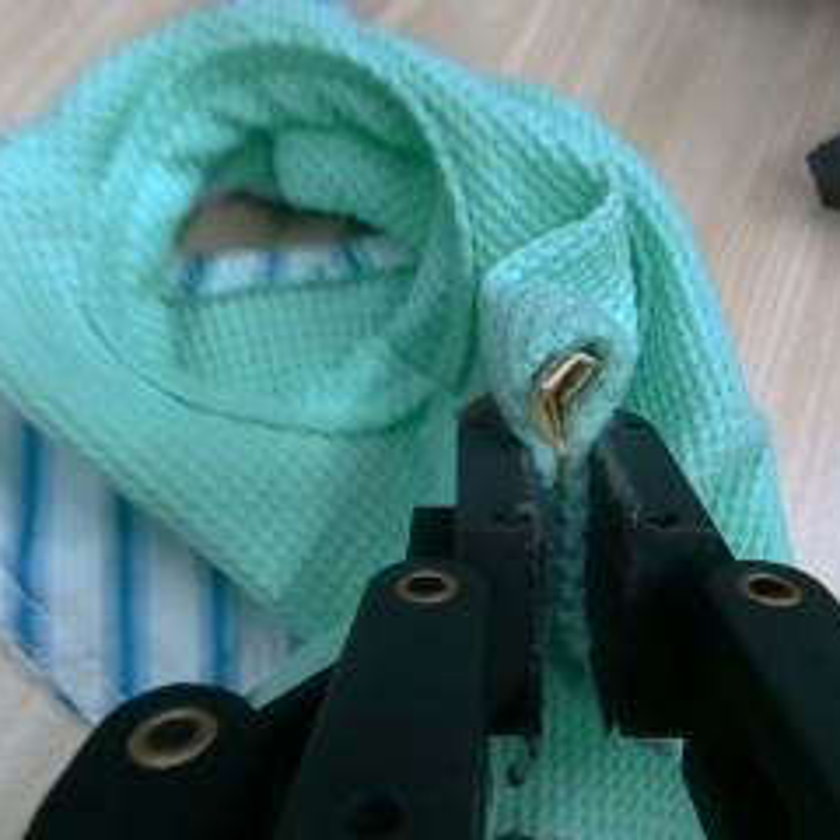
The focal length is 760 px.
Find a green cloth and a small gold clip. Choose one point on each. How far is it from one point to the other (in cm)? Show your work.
Green cloth: at (257, 404), depth: about 11.2 cm
Small gold clip: at (568, 372), depth: about 9.7 cm
Offset in the image plane: about 4.4 cm
Depth offset = 11.2 - 9.7 = 1.5 cm
Total distance = sqrt(offset in the image plane^2 + depth offset^2) = sqrt(4.4^2 + 1.5^2) = 4.6 cm
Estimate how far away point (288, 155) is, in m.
0.14
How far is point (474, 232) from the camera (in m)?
0.11
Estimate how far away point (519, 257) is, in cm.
10.3
